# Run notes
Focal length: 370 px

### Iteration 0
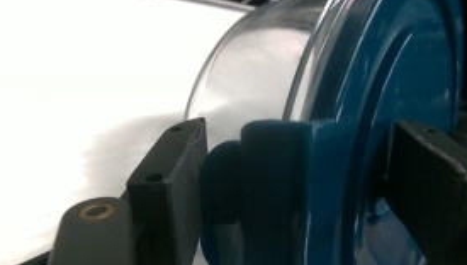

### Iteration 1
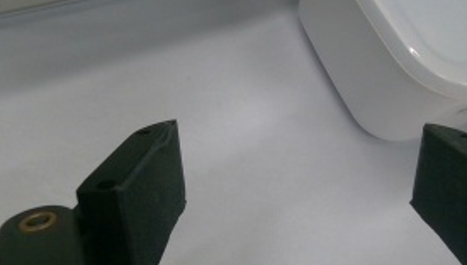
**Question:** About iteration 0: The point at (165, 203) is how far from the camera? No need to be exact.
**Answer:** 79mm

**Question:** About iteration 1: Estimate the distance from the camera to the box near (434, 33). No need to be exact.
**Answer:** 156mm

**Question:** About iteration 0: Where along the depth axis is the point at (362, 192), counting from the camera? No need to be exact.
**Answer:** 104mm

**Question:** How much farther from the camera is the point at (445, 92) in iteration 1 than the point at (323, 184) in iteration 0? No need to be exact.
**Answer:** 61mm

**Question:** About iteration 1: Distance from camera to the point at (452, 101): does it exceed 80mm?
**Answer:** Yep

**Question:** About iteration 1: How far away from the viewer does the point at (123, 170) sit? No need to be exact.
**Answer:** 79mm

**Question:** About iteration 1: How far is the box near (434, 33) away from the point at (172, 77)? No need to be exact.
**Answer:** 128mm

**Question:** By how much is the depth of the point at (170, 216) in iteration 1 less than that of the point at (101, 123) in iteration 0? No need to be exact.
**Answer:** 196mm

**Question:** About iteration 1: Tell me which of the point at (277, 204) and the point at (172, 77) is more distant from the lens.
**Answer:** The point at (172, 77)

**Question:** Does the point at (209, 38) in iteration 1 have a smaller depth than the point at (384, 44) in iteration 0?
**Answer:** Nope

